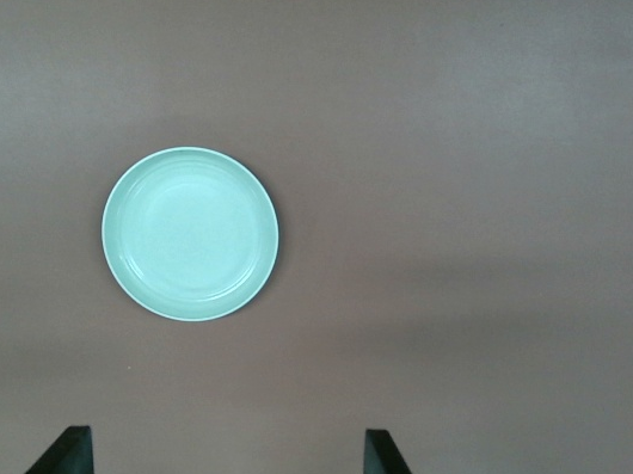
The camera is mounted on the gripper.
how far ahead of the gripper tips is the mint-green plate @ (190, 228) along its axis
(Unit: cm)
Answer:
~38.7 cm
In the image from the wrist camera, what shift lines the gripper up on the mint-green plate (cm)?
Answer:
left by 7.1 cm / up by 6.6 cm
